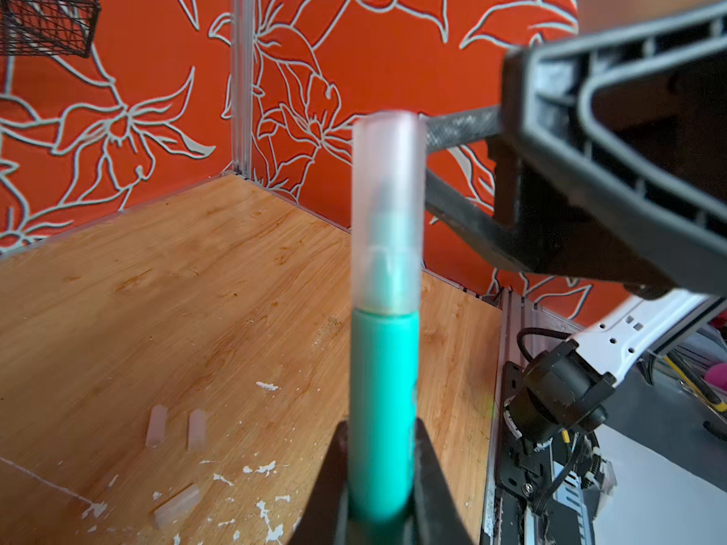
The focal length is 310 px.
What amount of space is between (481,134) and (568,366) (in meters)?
0.35

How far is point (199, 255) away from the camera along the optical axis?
54.2 centimetres

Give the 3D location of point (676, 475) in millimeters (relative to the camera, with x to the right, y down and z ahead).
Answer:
(467, 282, 448)

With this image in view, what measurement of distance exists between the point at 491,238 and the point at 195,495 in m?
0.36

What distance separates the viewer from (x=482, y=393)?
473mm

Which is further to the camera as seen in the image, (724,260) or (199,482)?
(199,482)

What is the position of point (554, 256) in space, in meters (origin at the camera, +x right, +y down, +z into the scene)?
(0.076, -0.006, 0.119)

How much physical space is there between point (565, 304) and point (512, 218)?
675 millimetres

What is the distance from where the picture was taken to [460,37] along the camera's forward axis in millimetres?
509

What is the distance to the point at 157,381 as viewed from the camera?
379mm

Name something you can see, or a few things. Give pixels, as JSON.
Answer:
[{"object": "green pen", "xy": [383, 401]}, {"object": "translucent pen cap", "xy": [386, 202]}]

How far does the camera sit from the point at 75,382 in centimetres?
35.9

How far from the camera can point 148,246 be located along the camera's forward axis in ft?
1.74

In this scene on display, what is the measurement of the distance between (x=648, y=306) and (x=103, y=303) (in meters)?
0.69

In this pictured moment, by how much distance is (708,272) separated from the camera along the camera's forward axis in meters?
0.07

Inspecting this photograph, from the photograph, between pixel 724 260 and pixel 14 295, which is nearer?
pixel 724 260

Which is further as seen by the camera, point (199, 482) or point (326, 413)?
point (326, 413)

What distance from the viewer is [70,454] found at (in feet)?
1.03
